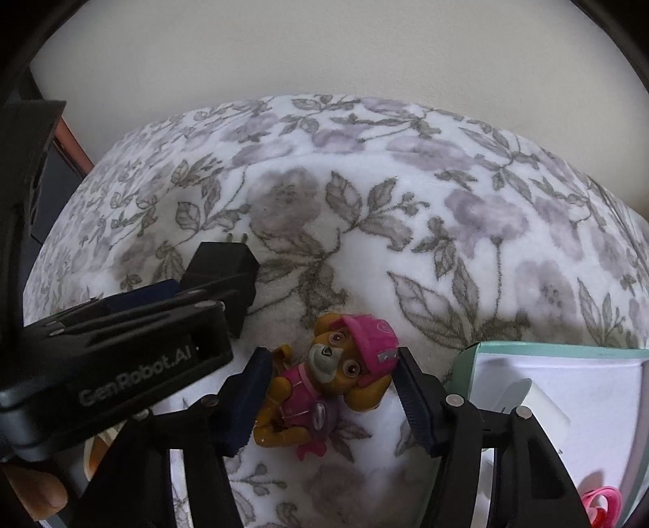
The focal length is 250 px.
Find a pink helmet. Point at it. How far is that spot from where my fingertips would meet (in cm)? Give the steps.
Where the fingertips would meet: pixel (331, 355), depth ~ 12.9 cm
Pink helmet: pixel (375, 338), depth ~ 9.6 cm
Forward = object depth - fingertip depth = 9.6 - 12.9 = -3.3 cm
Right of the fingertips ~ 1.7 cm
Down from the fingertips ~ -1.6 cm
Distance = sqrt(forward**2 + right**2 + down**2) = sqrt((-3.3)**2 + 1.7**2 + (-1.6)**2) = 4.0 cm
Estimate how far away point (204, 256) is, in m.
0.134
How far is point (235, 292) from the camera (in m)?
0.110
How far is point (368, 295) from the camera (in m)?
0.140
